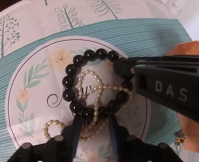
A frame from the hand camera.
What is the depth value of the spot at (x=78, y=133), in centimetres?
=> 9.3
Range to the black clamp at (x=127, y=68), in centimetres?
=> 11.3
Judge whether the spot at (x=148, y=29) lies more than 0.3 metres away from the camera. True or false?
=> False
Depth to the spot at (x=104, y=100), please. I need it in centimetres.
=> 13.5
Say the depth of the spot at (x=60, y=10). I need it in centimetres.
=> 16.8
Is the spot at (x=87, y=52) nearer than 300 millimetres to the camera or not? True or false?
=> True
